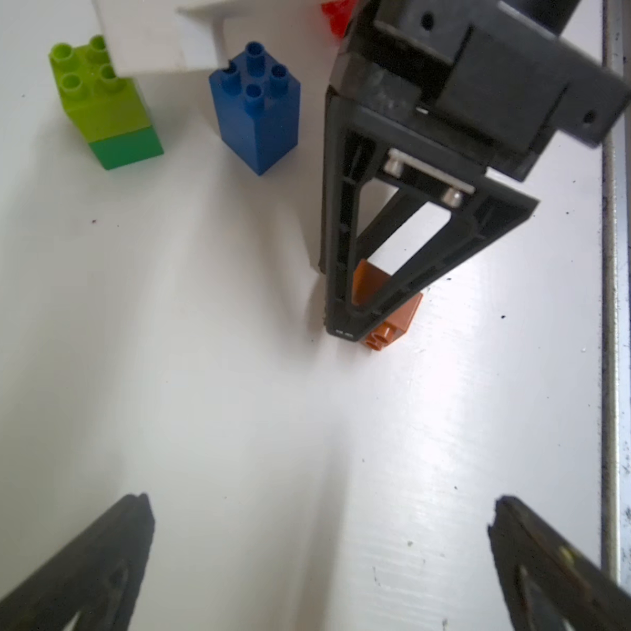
Operator: How far sideways, vertically and forward or back is the blue brick at (254,90) from the tool tip? A rough figure will do.
Robot: left: 3 cm; up: 10 cm; forward: 13 cm
Operator: lateral/vertical alignment correction for the lime-on-green brick at (103,106)
A rough figure will do.
Robot: left: 10 cm; up: 9 cm
Operator: Suppose you drive the end effector forward by 16 cm. Would you still come up short of the lime-on-green brick at (103,106)? (yes/no)
Robot: no
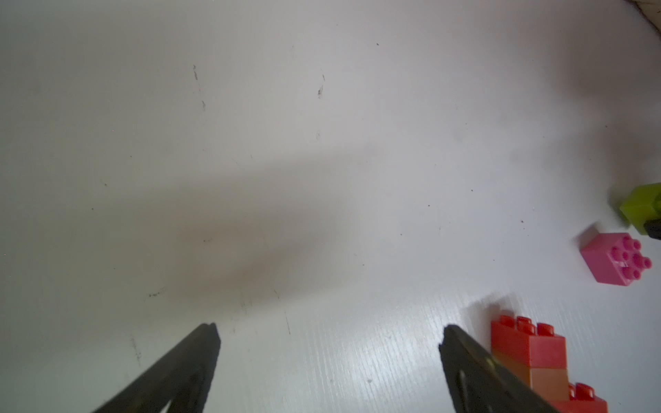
Operator: How far sideways, vertically and forward or back is the red lego brick at (533,346) from the tool tip? A rough figure will do.
Robot: right: 14 cm; down: 7 cm; forward: 4 cm
